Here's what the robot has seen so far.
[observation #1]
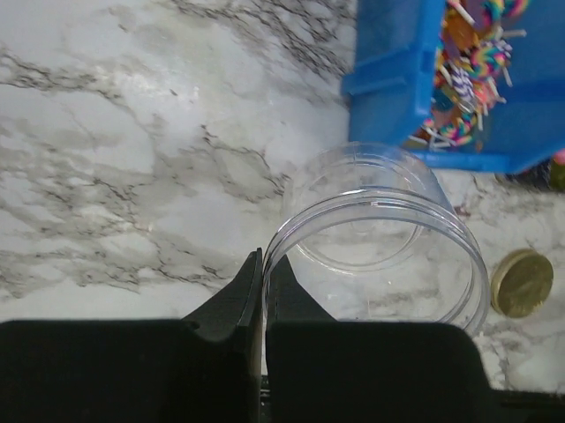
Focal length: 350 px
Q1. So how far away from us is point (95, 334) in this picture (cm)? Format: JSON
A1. {"estimate_cm": 3}

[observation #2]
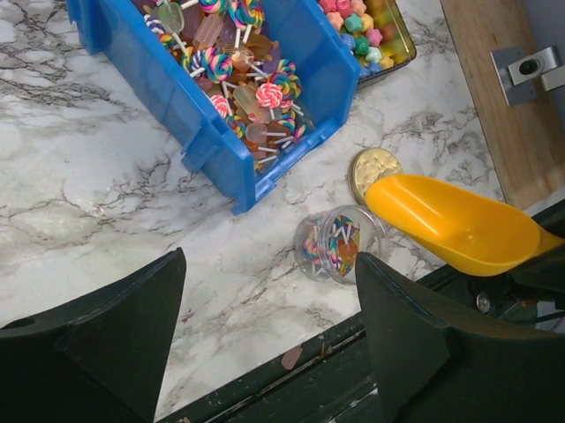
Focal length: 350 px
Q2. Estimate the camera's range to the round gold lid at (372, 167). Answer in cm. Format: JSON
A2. {"estimate_cm": 44}

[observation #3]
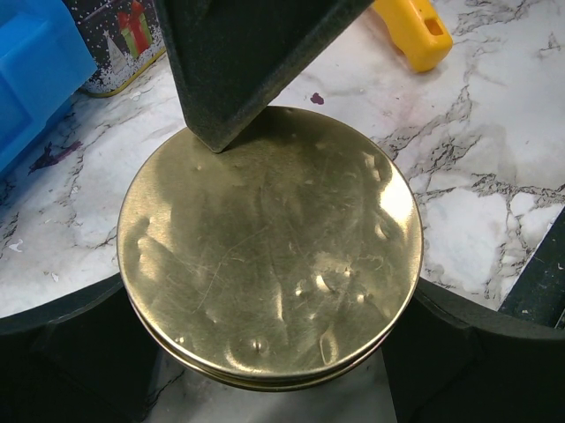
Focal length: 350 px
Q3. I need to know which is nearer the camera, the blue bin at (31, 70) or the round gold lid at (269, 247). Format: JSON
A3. {"estimate": "round gold lid"}

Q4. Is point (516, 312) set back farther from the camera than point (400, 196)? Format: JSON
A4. {"estimate": true}

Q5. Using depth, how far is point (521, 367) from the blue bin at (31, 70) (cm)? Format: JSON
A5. {"estimate_cm": 19}

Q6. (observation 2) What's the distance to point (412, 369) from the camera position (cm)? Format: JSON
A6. {"estimate_cm": 8}

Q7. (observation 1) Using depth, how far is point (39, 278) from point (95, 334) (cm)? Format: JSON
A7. {"estimate_cm": 30}

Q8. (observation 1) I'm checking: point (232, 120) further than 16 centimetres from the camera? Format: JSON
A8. {"estimate": true}

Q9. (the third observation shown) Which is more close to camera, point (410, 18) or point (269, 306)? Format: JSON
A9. {"estimate": "point (269, 306)"}

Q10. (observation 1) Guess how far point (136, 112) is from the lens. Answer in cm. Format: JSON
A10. {"estimate_cm": 26}

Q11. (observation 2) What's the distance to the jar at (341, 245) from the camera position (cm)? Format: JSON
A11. {"estimate_cm": 36}

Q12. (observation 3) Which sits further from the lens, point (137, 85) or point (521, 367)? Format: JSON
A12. {"estimate": "point (137, 85)"}

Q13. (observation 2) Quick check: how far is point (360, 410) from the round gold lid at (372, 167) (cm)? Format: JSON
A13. {"estimate_cm": 29}

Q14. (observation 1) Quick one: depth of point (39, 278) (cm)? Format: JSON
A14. {"estimate_cm": 27}

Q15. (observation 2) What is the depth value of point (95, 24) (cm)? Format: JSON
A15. {"estimate_cm": 27}

